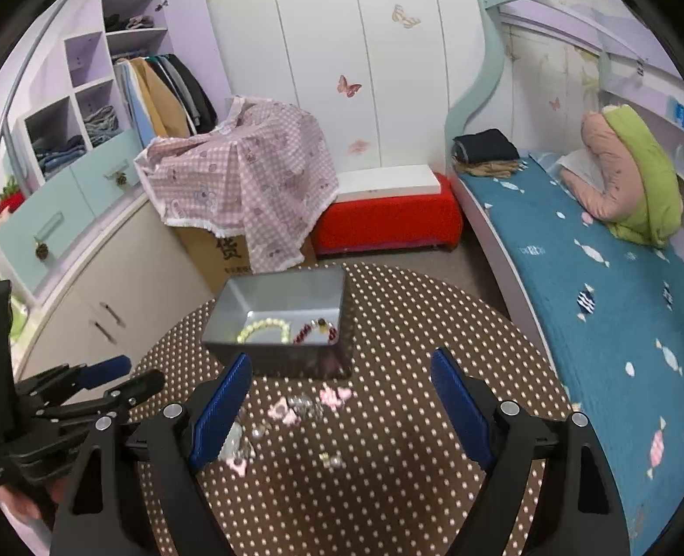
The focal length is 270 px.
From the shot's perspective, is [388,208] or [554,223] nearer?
[554,223]

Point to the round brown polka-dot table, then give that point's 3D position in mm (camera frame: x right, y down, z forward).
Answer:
(409, 327), at (75, 55, 294)

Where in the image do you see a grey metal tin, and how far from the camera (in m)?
(273, 360), 0.244 m

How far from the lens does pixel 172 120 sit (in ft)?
2.898

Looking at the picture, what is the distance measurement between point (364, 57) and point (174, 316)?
1.526 m

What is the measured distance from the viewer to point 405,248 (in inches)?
59.75

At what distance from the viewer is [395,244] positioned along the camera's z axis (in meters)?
1.408

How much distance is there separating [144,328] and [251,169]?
685mm

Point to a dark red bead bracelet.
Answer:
(314,332)

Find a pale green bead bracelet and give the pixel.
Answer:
(264, 330)

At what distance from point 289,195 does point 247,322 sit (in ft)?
2.622

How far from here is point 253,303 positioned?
33.5cm

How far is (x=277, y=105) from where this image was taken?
1.079 metres

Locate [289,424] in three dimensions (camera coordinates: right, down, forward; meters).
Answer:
(-0.050, 0.142, 0.232)

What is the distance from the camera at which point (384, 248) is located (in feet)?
4.717

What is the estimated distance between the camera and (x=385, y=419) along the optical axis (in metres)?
0.222

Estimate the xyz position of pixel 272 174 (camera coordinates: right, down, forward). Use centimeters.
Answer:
(-24.6, -37.2, 89.9)

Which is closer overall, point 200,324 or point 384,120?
point 200,324

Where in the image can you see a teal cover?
[582,267]

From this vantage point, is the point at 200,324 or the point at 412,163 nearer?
the point at 200,324

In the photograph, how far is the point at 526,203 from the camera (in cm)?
93.4

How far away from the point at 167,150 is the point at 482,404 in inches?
46.67
